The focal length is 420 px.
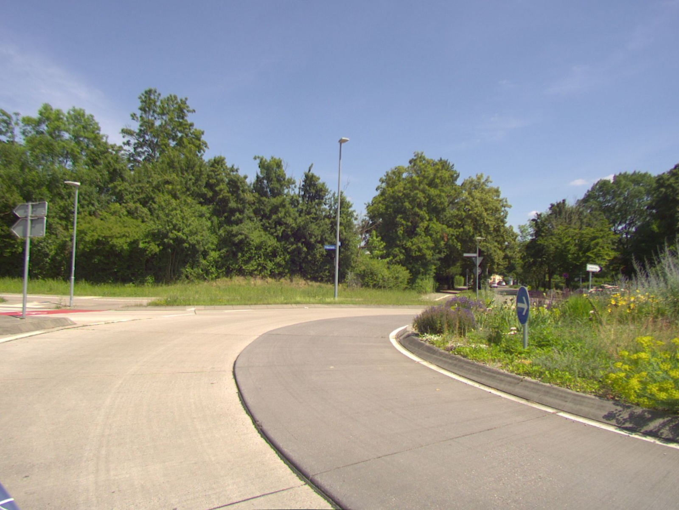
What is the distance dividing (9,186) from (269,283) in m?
19.3

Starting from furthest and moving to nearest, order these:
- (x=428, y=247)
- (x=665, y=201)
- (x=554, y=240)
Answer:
1. (x=554, y=240)
2. (x=665, y=201)
3. (x=428, y=247)

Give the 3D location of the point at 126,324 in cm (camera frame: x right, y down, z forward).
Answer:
(-586, 186, 1122)

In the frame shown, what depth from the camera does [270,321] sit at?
1289 cm

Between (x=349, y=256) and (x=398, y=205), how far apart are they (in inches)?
507

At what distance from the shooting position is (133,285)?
27962mm

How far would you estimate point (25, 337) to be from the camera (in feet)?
28.4

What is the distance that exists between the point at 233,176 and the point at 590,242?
42.3 metres

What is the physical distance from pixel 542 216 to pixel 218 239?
57699mm

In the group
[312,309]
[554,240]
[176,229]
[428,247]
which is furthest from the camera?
[554,240]

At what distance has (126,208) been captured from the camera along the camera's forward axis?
28.7 metres

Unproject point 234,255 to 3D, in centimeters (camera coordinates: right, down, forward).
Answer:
(-794, 0, 3135)

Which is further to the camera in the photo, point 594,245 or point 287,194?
point 594,245

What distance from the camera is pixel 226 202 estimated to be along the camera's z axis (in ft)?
108

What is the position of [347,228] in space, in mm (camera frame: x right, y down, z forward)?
(646, -2080, 34942)

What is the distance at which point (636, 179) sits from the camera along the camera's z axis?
2428 inches

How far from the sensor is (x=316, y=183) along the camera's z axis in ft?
115

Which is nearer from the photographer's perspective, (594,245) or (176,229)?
(176,229)

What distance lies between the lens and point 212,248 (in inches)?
1164

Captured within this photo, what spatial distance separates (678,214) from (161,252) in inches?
2024

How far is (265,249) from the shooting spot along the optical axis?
3101cm

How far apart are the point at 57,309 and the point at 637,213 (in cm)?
7154

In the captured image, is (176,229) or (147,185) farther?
(147,185)
